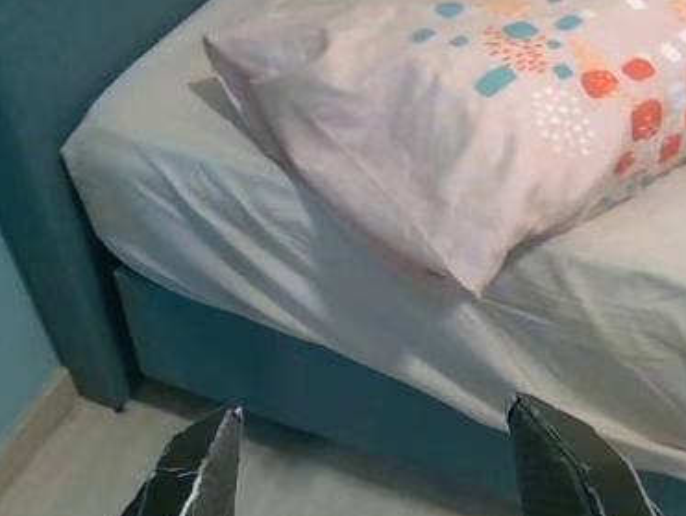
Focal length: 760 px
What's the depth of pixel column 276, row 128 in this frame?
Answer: About 27.7 in.
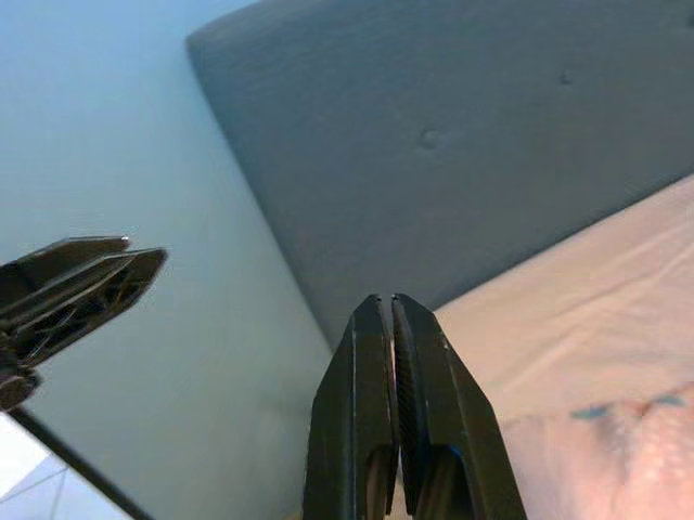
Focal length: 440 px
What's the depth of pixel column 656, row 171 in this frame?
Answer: About 27.1 in.
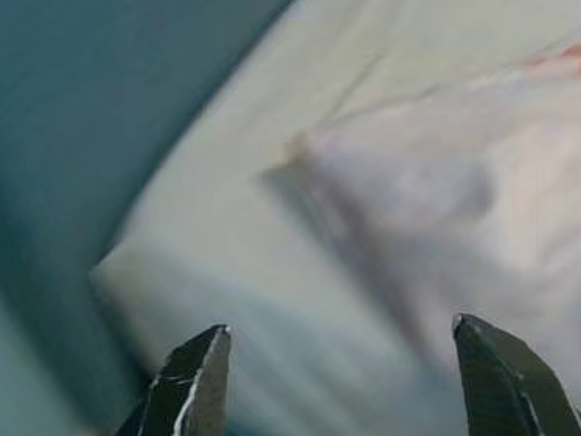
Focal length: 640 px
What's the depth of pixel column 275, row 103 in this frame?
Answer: About 23.8 in.
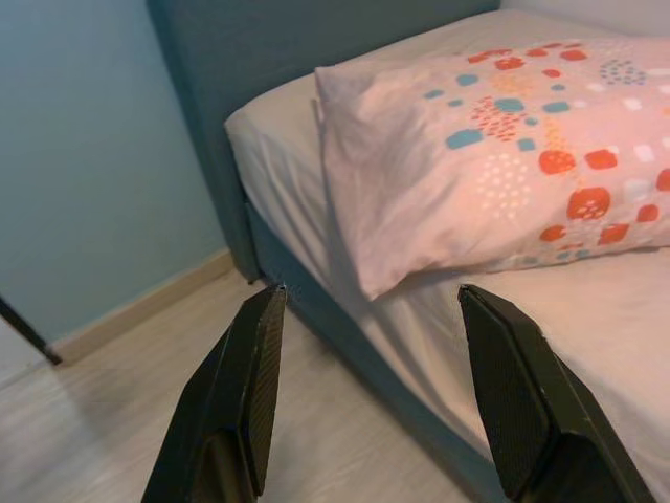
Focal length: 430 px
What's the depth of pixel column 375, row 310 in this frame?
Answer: About 21.6 in.
